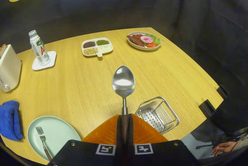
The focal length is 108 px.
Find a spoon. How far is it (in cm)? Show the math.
Pixel: (124, 84)
Edge pixels: (116, 93), (135, 85)
Size in the image = √((135 - 116)² + (93 - 85)²) = 21 px
Real size ≈ 3.5 cm
Depth = focal length × real size / size in the image = 108 × 3.5 / 21 = 18.0 cm
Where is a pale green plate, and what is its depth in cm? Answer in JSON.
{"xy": [57, 130], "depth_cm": 21.6}
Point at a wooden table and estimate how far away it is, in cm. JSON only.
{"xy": [177, 72], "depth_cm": 45.3}
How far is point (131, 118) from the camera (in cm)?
12.9
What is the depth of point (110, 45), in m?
0.566
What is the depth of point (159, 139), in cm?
7.7
